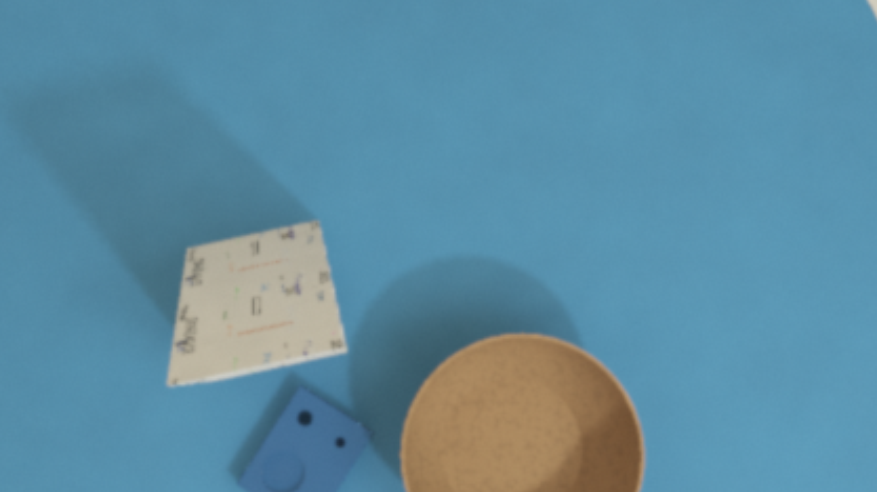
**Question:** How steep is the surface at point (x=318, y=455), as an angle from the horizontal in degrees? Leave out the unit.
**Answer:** 0

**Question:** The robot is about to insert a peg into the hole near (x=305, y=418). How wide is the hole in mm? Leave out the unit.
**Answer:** 8

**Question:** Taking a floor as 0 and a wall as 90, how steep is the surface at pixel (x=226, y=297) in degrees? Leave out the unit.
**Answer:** 67

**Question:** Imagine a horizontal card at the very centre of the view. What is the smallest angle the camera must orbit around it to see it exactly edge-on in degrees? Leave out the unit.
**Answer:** 83

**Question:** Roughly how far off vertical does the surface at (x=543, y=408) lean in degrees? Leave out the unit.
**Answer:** 90

